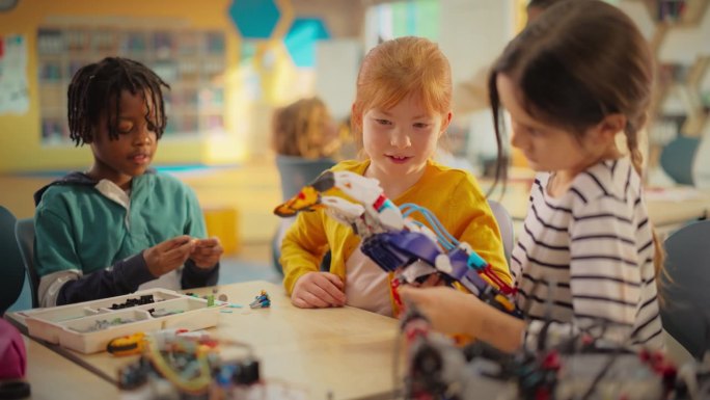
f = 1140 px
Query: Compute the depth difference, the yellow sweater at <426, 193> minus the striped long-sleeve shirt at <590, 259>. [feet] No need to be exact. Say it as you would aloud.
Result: two feet
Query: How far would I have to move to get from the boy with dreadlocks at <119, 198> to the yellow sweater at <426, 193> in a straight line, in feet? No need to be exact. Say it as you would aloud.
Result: two feet
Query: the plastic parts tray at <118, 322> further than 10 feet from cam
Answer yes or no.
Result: no
